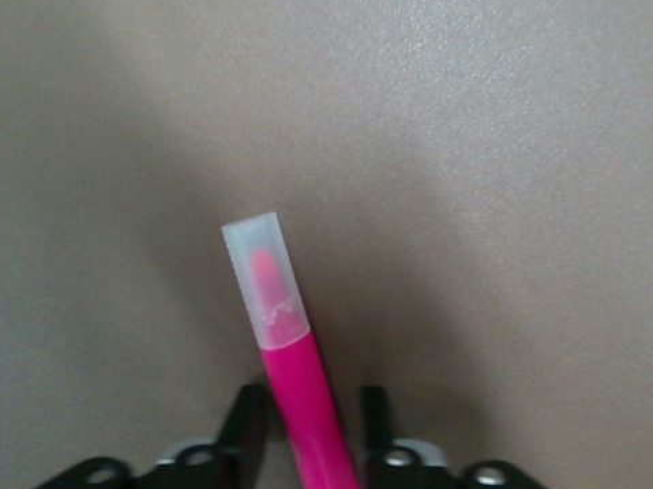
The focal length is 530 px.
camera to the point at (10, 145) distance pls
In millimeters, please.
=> 150 mm
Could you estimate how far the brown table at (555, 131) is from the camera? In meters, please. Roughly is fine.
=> 0.14 m
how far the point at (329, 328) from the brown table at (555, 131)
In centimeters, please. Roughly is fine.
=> 8 cm
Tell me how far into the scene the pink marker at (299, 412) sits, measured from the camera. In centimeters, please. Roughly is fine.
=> 14 cm
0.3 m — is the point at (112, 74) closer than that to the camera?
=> yes
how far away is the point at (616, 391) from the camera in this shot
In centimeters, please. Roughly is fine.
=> 15 cm
